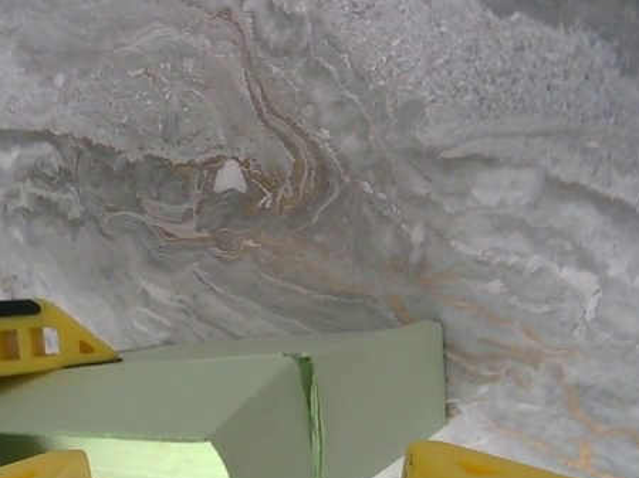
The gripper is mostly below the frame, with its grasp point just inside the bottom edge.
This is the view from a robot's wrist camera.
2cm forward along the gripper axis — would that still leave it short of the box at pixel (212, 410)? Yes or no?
Yes.
